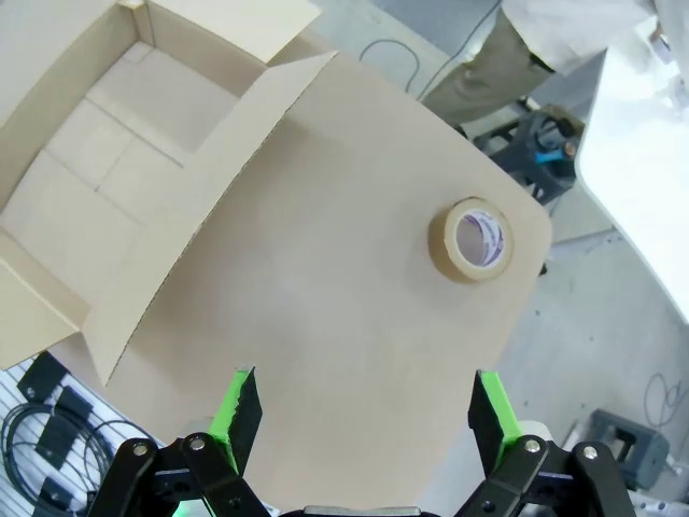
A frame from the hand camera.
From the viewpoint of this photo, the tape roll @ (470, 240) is 55.2 cm away.
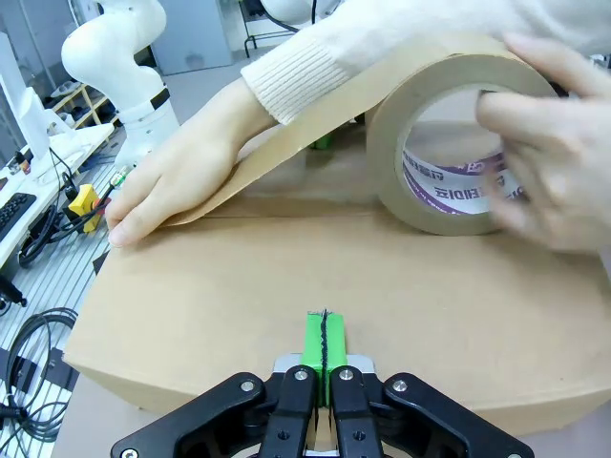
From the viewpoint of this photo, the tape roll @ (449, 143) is 25.7 cm away.
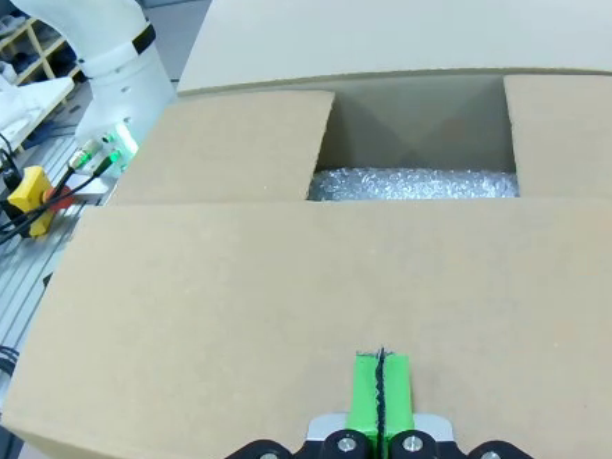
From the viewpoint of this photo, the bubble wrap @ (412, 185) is 28.8 cm away.
